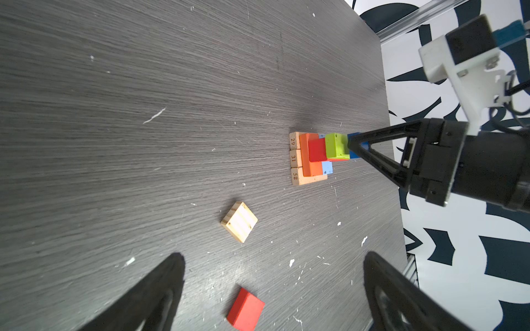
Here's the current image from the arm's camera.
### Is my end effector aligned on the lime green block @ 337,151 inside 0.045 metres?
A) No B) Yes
A

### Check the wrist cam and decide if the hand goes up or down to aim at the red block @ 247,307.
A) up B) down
B

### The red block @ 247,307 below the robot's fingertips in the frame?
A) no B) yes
B

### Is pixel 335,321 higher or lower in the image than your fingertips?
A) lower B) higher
A

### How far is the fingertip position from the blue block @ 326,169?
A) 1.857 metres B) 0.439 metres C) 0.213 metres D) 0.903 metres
C

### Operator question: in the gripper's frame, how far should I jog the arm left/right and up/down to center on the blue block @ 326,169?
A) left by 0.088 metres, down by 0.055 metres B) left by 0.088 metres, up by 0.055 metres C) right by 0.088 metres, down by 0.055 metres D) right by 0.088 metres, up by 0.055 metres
C

